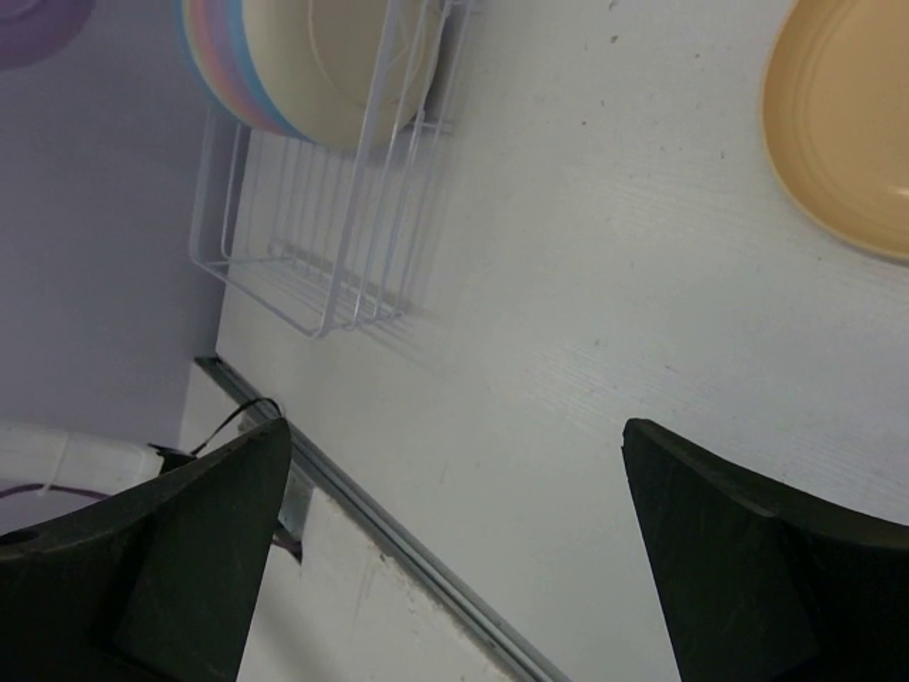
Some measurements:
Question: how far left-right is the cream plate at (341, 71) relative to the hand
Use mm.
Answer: 90mm to the left

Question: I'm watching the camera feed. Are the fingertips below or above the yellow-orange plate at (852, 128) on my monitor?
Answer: below

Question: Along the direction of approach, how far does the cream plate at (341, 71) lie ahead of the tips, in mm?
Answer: 376mm

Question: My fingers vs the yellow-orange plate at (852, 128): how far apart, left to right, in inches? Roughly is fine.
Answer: 9in to the right

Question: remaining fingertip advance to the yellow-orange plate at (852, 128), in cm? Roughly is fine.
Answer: 22cm

